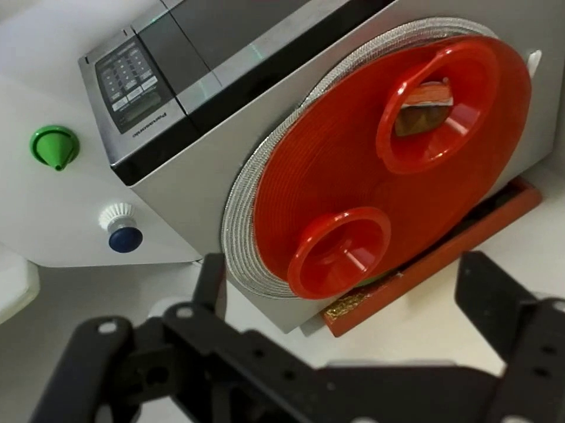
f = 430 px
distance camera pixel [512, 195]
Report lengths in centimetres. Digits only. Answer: 77.2
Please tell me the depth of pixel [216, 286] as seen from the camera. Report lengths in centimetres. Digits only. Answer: 13.1
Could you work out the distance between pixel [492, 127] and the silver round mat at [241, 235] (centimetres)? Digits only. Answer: 37.0
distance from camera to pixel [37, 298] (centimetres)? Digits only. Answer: 101.8
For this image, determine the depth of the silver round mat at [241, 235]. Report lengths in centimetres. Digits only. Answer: 52.6
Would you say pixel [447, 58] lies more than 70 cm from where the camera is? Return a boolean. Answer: False
